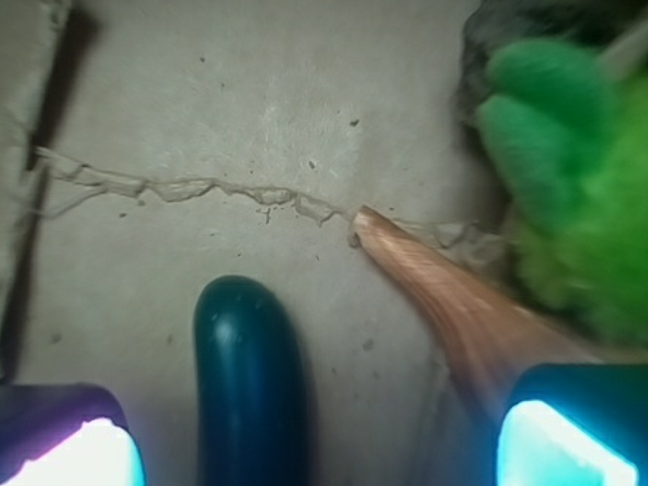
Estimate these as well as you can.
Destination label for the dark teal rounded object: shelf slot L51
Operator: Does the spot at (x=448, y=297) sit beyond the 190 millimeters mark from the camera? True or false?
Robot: False
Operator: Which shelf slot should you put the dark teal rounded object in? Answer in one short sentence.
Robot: It should go in shelf slot L51.
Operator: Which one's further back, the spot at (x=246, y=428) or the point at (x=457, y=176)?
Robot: The point at (x=457, y=176)
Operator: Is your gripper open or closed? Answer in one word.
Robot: Open
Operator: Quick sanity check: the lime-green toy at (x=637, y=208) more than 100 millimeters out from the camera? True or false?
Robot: False
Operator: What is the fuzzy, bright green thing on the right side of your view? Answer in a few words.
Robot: A green plush toy
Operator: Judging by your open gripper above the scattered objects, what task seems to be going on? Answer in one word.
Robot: Grasping
